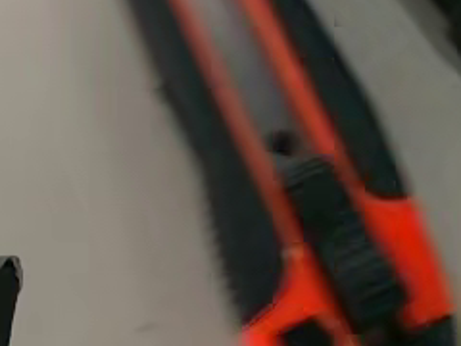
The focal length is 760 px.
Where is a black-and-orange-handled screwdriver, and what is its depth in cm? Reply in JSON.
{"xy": [333, 271], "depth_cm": 13.3}
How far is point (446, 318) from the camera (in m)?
0.134
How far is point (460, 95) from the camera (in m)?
0.157
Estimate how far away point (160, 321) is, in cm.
14.4
